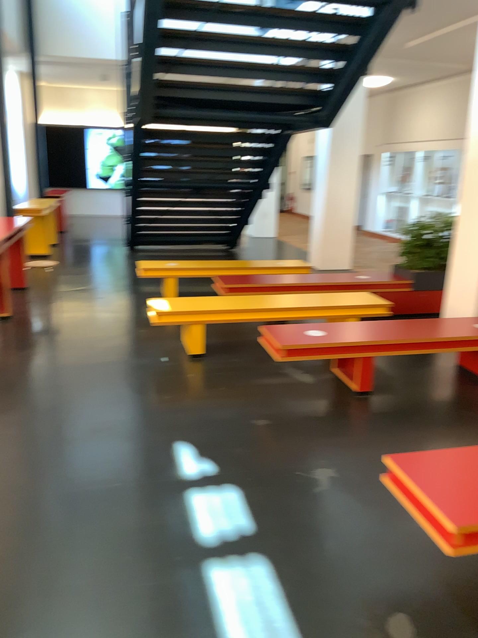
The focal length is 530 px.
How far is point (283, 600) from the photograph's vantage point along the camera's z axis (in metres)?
2.08

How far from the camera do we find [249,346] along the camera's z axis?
4.97 meters

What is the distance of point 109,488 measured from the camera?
274 centimetres

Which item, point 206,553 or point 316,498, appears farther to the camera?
point 316,498

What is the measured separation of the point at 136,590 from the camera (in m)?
2.09

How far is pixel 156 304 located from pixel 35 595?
296cm

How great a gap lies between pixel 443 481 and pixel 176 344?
125 inches

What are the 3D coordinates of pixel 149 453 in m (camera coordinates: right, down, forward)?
(-0.52, 0.83, 3.10)

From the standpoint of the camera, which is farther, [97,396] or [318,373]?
[318,373]

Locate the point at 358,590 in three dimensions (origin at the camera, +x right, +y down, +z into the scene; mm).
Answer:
(485, 1121, 2133)

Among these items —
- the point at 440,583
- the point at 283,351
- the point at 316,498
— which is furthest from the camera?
the point at 283,351

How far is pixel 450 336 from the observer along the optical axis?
4.11 meters

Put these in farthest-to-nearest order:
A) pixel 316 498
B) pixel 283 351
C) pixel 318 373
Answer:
1. pixel 318 373
2. pixel 283 351
3. pixel 316 498

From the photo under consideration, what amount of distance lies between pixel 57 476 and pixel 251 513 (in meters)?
1.07

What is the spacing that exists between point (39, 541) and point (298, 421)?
1799mm

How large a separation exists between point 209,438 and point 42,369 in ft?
5.71

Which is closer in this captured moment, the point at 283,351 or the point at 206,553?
the point at 206,553

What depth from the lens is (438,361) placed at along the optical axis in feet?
15.3

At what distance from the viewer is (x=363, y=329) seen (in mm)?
4141

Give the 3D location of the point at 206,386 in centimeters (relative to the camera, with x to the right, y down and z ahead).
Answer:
(-24, 57, 407)

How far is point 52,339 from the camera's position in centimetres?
495

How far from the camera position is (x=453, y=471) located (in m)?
2.14

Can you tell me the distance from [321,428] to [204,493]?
105 centimetres
